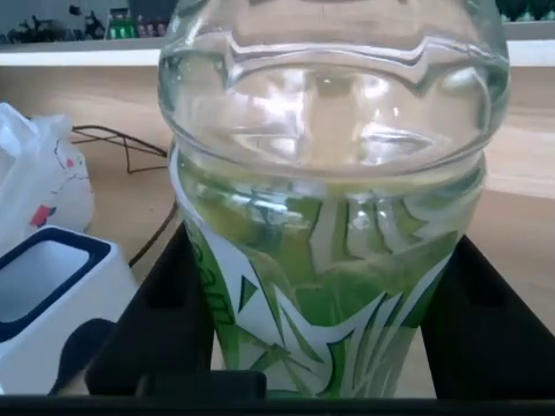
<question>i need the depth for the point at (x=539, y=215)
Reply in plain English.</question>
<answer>It's roughly 37.3 centimetres from the lens.</answer>
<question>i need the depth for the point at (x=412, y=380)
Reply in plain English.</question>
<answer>It's roughly 24.3 centimetres from the lens.</answer>
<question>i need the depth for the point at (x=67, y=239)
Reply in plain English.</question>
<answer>It's roughly 29.9 centimetres from the lens.</answer>
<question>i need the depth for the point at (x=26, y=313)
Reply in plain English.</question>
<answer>It's roughly 24.7 centimetres from the lens.</answer>
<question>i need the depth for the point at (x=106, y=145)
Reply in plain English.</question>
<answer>It's roughly 69.9 centimetres from the lens.</answer>
